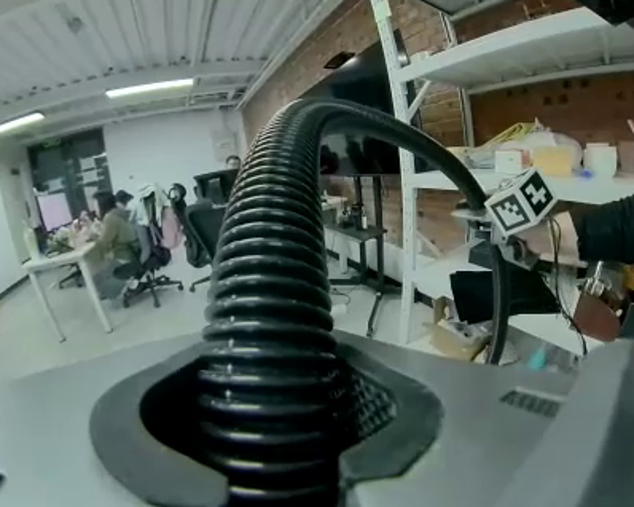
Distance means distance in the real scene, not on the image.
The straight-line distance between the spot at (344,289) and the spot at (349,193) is 90.8 centimeters.
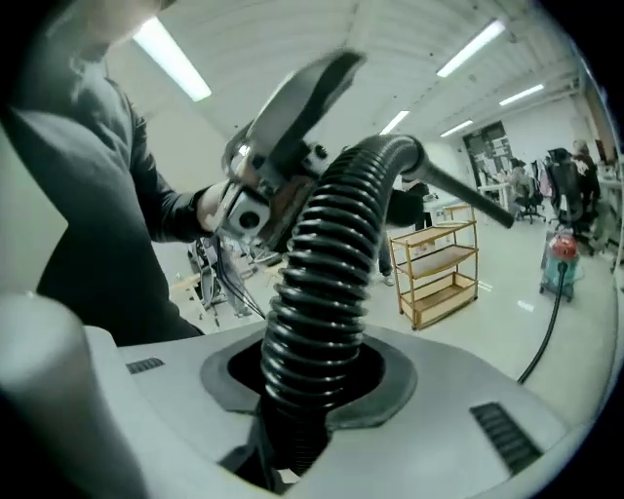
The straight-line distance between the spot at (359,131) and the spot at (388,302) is 401.0 centimeters.
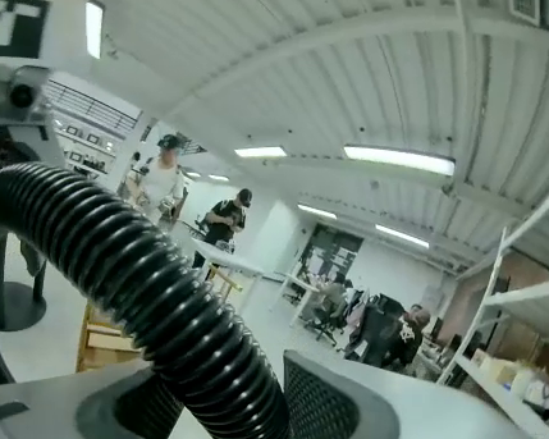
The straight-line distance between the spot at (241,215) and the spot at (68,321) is 224.0 centimeters.
